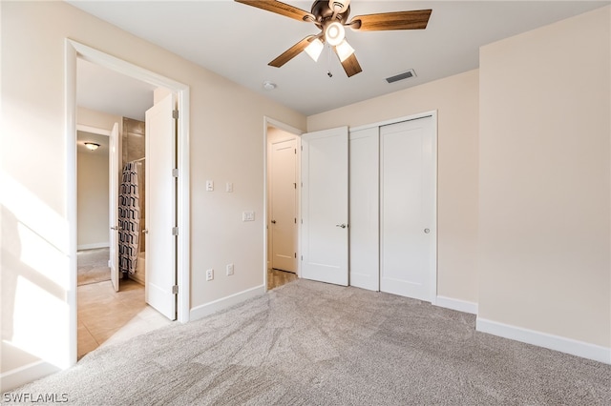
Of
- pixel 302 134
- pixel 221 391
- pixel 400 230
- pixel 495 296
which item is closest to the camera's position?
pixel 221 391

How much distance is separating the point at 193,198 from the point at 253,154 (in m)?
1.01

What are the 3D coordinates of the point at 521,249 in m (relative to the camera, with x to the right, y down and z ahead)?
(1.92, 0.41, 2.22)

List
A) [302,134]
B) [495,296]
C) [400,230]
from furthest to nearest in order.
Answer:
[302,134], [400,230], [495,296]

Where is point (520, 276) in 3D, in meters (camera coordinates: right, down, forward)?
(1.92, 0.66, 2.22)

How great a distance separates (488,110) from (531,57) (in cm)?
49

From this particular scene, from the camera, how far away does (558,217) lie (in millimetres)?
2074

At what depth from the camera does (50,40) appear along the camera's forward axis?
1.79 m

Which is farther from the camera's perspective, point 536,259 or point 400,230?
point 400,230

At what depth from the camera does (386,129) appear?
136 inches

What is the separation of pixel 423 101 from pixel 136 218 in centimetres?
434

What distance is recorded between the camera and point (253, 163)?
3.29m

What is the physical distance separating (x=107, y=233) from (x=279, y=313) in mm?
7020

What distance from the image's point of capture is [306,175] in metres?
4.11

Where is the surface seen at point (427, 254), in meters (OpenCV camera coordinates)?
(1.52, 0.65, 3.10)

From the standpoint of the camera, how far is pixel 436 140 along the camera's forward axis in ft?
9.86

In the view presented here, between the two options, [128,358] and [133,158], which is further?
[133,158]

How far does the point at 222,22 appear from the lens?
2.07 metres

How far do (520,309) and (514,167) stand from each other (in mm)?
1273

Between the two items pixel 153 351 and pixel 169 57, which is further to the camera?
pixel 169 57

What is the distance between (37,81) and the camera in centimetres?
173

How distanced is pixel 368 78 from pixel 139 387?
3547mm

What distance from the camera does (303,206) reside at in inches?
164
